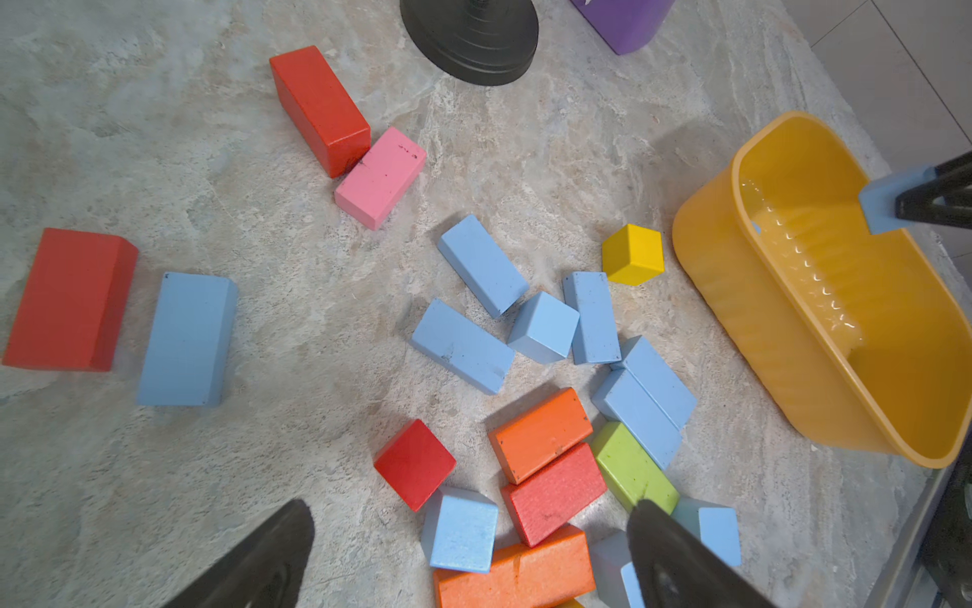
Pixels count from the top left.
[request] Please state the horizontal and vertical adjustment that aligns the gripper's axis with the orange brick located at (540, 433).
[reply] Right by 3.9cm, down by 5.7cm
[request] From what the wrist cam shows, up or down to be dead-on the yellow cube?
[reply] Up
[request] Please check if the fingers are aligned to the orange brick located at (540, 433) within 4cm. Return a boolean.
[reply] False
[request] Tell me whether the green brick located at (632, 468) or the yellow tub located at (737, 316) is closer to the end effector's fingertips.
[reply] The green brick
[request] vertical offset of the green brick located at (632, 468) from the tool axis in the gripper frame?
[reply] Down by 8.3cm
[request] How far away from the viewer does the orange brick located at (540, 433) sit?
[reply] 19.6cm
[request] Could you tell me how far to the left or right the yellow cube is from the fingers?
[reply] Right by 10.7cm
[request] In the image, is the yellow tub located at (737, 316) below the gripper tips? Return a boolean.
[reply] False
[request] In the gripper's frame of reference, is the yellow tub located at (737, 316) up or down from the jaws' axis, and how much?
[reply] Down by 2.6cm
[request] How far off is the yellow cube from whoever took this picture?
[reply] 22.9cm
